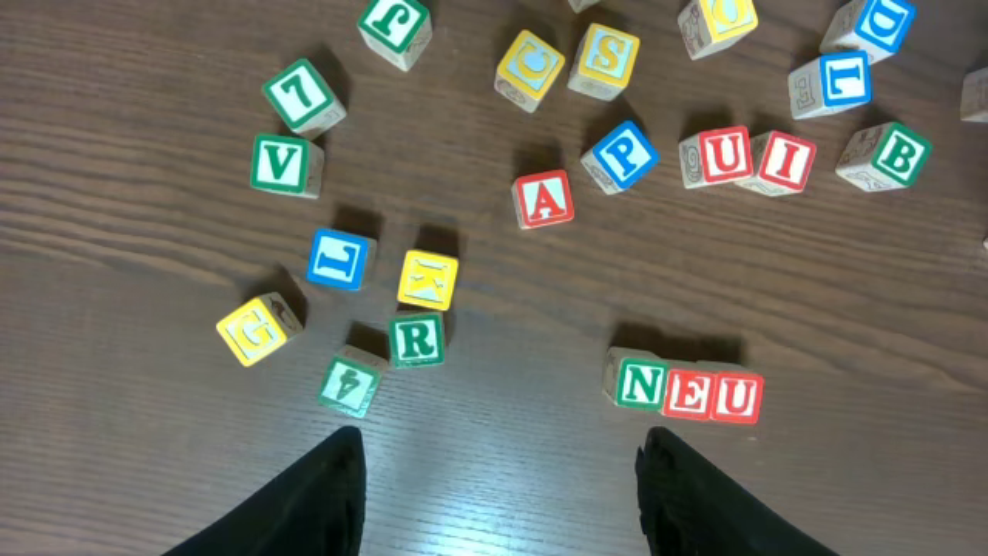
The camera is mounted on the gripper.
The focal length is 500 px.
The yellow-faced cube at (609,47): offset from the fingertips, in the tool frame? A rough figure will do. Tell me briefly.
Go 6cm to the right, 7cm up and 24cm forward.
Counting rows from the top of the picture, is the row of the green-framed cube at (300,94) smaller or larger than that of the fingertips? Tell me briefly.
The row number is smaller for the green-framed cube at (300,94).
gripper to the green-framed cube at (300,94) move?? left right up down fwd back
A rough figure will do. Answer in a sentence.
I can touch the green-framed cube at (300,94) with my fingertips by moving 11cm to the left, 4cm up and 22cm forward.
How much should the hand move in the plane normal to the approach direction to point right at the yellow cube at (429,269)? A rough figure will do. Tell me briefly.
Shift 4cm to the left and 5cm down.
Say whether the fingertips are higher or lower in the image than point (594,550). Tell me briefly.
The fingertips are higher in the image.
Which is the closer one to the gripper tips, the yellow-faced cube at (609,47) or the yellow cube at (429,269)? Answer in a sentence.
Of the yellow cube at (429,269) and the yellow-faced cube at (609,47), the fingertips are closer to the yellow cube.
